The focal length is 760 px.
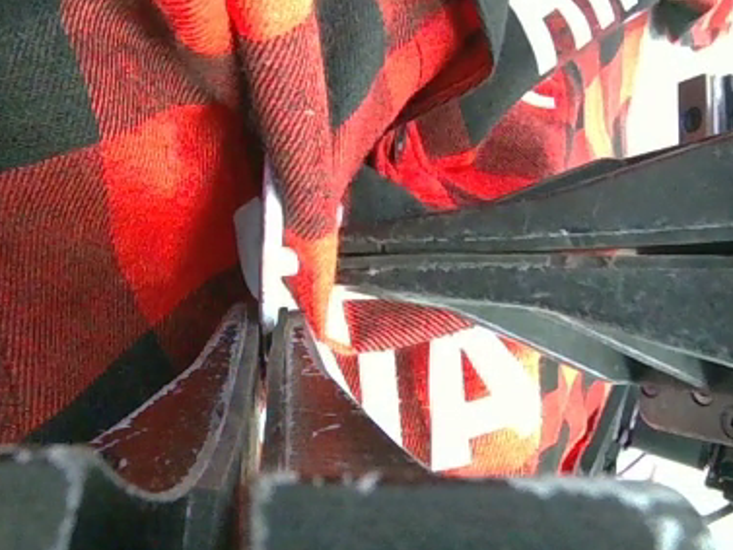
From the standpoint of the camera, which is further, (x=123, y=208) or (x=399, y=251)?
(x=399, y=251)

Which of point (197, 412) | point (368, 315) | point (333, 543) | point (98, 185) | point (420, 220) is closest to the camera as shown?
point (333, 543)

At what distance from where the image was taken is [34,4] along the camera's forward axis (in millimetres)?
101

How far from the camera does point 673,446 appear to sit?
58.9 centimetres

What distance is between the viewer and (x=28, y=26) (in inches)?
4.01

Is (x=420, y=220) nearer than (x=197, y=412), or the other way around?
(x=197, y=412)

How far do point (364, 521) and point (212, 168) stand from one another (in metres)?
0.112

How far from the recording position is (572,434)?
0.481 m

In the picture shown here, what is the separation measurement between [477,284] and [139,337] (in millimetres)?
61

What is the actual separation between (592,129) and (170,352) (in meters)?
0.253

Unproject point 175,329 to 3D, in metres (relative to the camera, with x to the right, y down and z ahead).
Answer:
(-0.036, 0.010, 0.142)

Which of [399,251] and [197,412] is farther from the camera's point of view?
[399,251]

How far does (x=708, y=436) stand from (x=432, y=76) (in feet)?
0.323

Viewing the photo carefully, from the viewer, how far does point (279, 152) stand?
128 millimetres

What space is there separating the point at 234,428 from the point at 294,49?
0.062 metres

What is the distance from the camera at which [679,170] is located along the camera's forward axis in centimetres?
12.3

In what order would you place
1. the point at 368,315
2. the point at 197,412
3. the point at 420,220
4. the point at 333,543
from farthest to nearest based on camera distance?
the point at 368,315, the point at 420,220, the point at 197,412, the point at 333,543

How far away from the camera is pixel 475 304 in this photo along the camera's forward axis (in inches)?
5.56

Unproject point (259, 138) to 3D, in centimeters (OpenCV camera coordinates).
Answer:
(-1.9, -2.4, 13.2)

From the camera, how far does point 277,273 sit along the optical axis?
0.137m

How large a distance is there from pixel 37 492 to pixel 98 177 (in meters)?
0.093

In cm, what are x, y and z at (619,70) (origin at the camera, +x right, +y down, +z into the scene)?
(12.6, -10.3, 38.6)

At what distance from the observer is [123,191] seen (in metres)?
0.122
